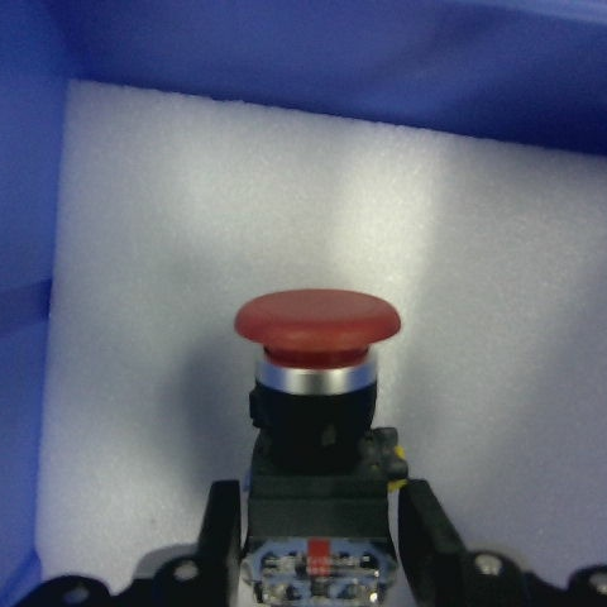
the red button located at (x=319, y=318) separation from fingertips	6.2 centimeters
